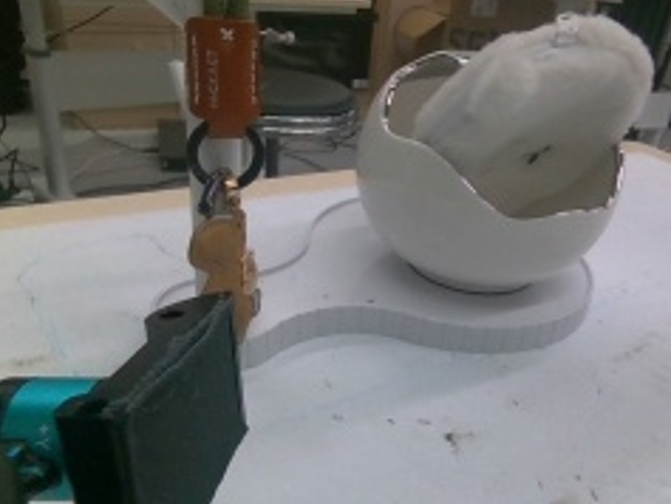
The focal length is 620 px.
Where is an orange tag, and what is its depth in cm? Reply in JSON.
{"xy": [222, 38], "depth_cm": 20.9}
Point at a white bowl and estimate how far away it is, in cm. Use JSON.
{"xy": [482, 250], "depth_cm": 28.5}
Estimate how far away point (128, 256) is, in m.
0.33
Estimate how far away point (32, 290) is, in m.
0.29
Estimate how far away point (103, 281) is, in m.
0.31
